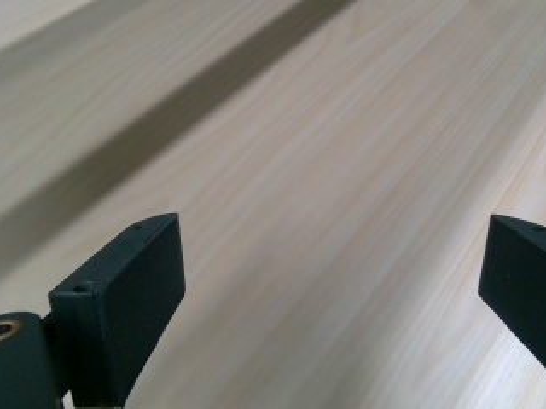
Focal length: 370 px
Prompt: Need to know the nearer one: the point at x=255, y=213 or the point at x=174, y=150. Return JSON.
Response: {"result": "point at x=255, y=213"}

Prompt: Tell me if the point at x=202, y=172 is farther away than the point at x=418, y=46. Return JSON.
Response: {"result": false}

Prompt: Which is closer to the camera if you compare the point at x=198, y=154 and the point at x=219, y=225? Return JSON.
Response: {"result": "point at x=219, y=225"}

Prompt: Is the point at x=174, y=34 at less than 0.32 m from the camera? Return JSON.
Response: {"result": false}

Prompt: For the log: distance between the point at x=202, y=172 and the point at x=174, y=34? [metres] Return JSON.
Response: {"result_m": 0.21}

Prompt: Can you measure the point at x=219, y=225 to the point at x=174, y=150? [metres] Return JSON.
Response: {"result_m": 0.09}

